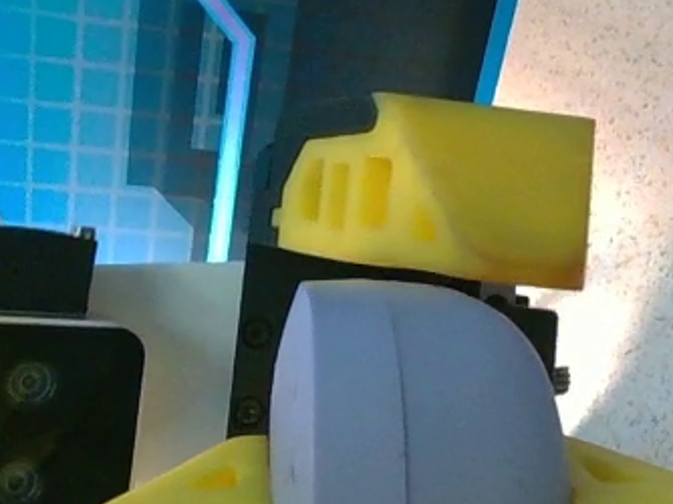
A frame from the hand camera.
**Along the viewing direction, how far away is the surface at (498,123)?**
0.104 metres

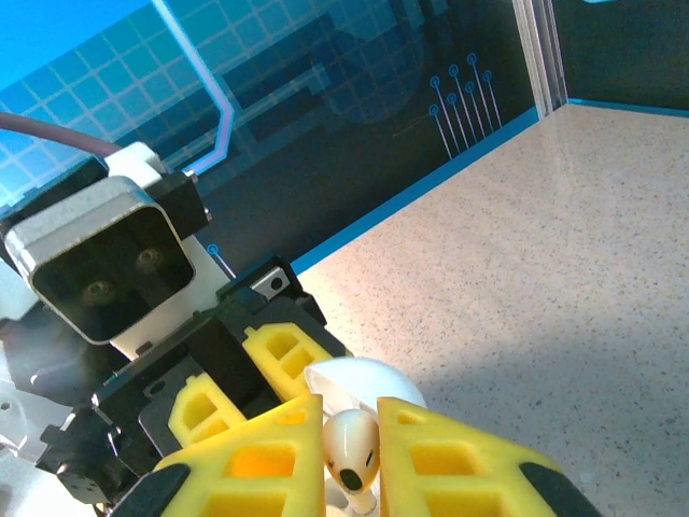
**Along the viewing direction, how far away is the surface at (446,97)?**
0.703 metres

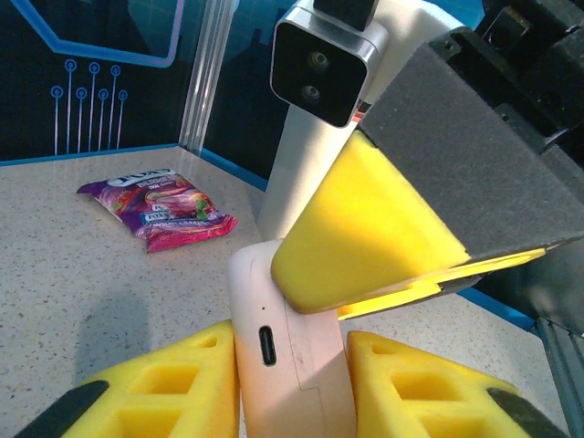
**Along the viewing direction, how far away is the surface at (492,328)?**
0.484 metres

